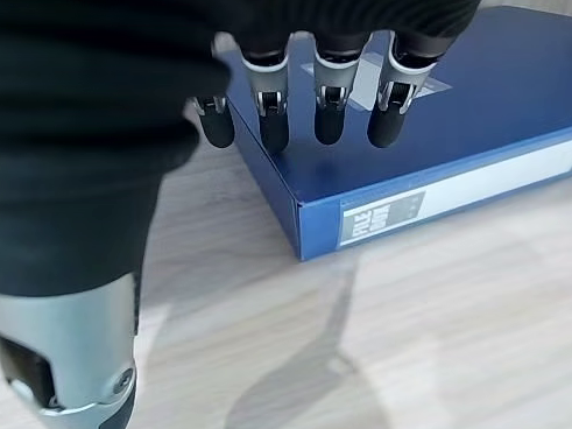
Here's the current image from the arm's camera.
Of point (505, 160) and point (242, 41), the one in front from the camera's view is point (242, 41).
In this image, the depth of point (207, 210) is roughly 23cm.
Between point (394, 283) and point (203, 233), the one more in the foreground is point (394, 283).
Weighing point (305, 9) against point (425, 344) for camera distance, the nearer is point (305, 9).
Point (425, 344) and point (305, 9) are 13cm apart.
